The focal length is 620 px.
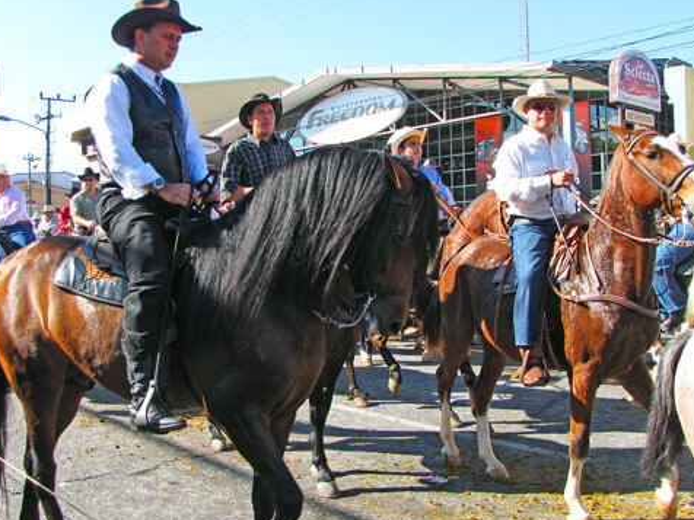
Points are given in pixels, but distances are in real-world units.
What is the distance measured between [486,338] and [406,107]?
10.0m

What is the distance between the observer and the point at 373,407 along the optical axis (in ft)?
23.2

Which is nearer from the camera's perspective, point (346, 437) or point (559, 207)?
point (559, 207)

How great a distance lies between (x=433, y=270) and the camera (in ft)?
10.6

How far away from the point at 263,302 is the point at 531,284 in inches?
92.1

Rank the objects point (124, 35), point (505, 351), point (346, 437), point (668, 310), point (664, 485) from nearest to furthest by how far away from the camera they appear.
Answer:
1. point (124, 35)
2. point (664, 485)
3. point (505, 351)
4. point (346, 437)
5. point (668, 310)

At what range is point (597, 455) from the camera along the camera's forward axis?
532 cm

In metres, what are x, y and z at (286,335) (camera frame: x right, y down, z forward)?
(-0.28, 0.35, 2.84)

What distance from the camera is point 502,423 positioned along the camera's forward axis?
6.42 m

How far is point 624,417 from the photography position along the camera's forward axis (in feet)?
21.3

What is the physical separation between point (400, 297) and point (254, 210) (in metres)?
0.88

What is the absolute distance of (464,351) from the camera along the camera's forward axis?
531 centimetres

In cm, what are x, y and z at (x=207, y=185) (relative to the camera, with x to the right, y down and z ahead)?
(-77, -41, 338)

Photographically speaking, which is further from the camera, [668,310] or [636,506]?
[668,310]

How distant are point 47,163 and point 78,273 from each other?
1573 inches

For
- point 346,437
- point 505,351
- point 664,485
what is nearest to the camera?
point 664,485

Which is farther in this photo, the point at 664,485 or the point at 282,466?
the point at 664,485

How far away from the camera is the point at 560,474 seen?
16.2 feet

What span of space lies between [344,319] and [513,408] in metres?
4.78

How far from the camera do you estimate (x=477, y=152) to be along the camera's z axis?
638 inches

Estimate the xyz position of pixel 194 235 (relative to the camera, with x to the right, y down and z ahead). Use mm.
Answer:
(-795, -130, 3170)

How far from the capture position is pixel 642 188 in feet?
13.2

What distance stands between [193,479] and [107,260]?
225cm
